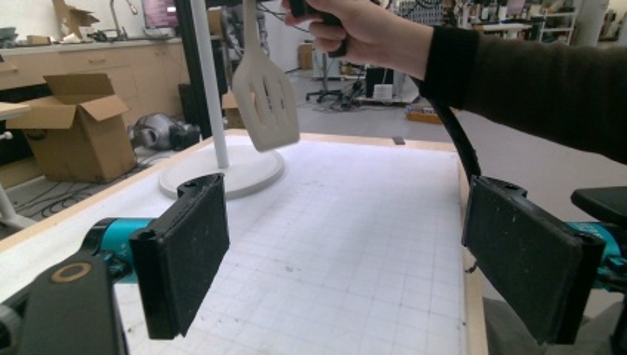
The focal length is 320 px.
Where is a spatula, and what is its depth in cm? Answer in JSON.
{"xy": [262, 86], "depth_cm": 34.3}
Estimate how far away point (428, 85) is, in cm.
39.4
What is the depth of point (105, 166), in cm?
202.6
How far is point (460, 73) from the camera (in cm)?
37.2
